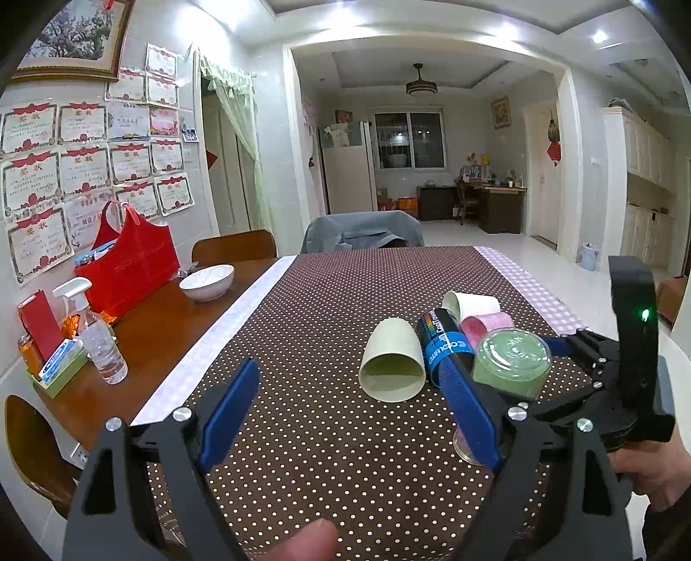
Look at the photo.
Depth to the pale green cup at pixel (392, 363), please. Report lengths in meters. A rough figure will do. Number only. 0.3
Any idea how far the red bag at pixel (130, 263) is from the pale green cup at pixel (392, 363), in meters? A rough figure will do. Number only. 0.9
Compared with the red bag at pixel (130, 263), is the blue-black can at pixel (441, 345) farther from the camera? No.
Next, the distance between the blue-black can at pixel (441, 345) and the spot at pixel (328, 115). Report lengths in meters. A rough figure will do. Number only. 4.5
